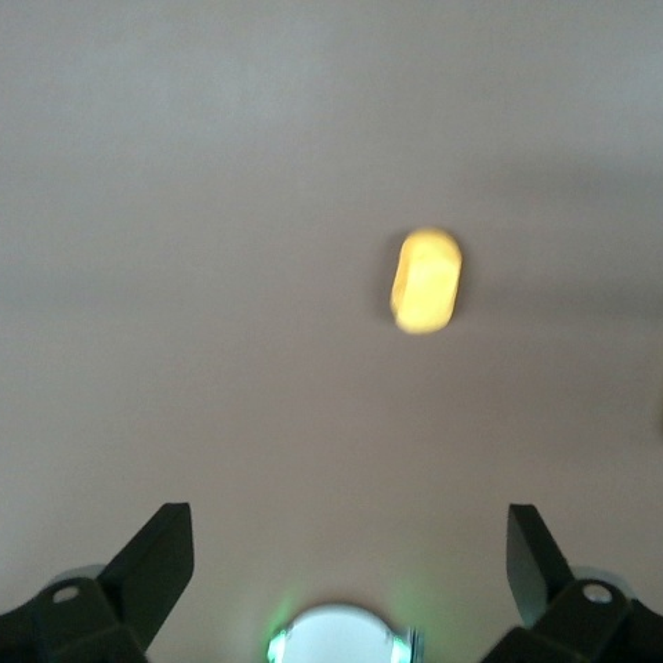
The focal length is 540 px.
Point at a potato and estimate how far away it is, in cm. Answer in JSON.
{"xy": [427, 281], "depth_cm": 46.6}
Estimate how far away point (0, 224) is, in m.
0.511
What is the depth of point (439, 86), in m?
0.448
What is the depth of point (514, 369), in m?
0.537
